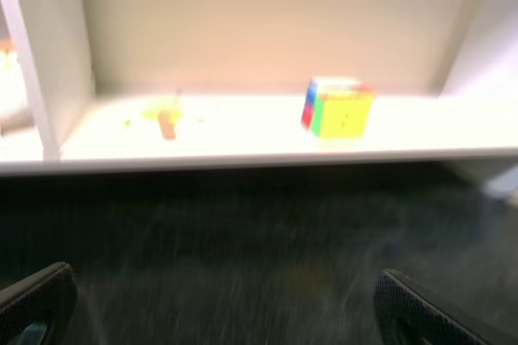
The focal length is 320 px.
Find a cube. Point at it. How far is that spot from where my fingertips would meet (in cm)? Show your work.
Where the fingertips would meet: pixel (225, 272), depth ≈ 9.9 cm
Cube: pixel (340, 99), depth ≈ 31.5 cm
Forward = object depth − fingertip depth = 31.5 − 9.9 = 21.6 cm
Right of the fingertips ≈ 11.5 cm
Down from the fingertips ≈ -10.7 cm
Distance = √(forward² + right² + down²) = √(21.6² + 11.5² + (-10.7)²) = 26.7 cm
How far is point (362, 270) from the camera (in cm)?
29.4
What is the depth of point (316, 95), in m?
0.33
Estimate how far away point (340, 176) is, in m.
0.42
